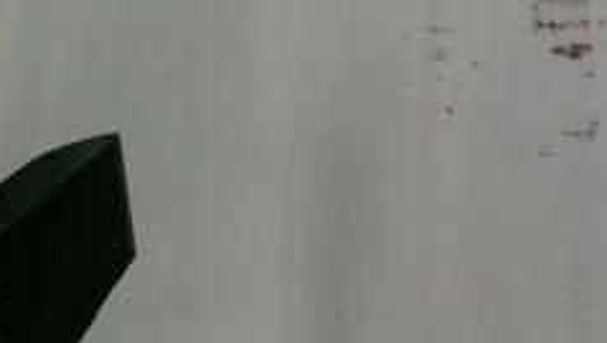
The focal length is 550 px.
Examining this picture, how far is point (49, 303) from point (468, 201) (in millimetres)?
167

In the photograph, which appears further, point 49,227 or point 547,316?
point 547,316

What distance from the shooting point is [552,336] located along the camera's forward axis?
21.0cm

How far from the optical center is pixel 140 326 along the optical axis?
216 millimetres

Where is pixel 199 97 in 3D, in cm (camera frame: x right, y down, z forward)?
(-4.0, -2.9, 21.7)

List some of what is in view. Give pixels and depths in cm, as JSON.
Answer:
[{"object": "sheet", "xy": [316, 199], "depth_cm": 21.5}]

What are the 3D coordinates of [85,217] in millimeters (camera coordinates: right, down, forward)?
(-32, 6, 85)

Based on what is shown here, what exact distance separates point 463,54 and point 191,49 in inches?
4.24

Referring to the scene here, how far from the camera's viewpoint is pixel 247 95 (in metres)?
0.217

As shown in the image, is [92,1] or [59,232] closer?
[59,232]

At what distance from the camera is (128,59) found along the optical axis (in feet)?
0.718

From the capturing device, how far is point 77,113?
8.63 inches

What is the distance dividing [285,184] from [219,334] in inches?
2.39

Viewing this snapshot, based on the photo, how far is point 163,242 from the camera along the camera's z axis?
21.7 cm

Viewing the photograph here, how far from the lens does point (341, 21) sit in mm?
216

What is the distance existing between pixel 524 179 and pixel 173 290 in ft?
0.462

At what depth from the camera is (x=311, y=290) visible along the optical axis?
0.702 ft
